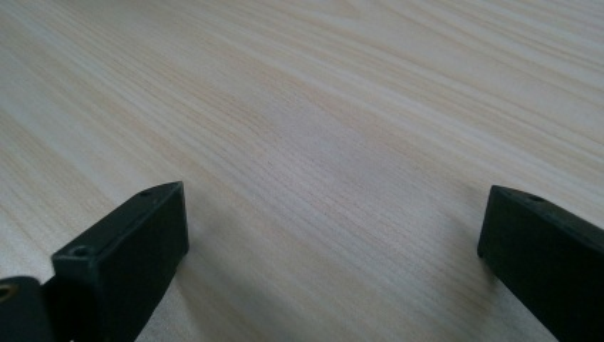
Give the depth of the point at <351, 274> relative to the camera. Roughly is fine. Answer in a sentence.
I'd say 4 in.
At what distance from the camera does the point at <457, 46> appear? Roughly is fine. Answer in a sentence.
The camera is 6 in from the point at <457, 46>.
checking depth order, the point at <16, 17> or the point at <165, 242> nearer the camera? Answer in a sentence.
I'd say the point at <165, 242>.
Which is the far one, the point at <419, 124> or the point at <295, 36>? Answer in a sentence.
The point at <295, 36> is farther.
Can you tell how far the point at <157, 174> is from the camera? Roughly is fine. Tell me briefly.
4 in.
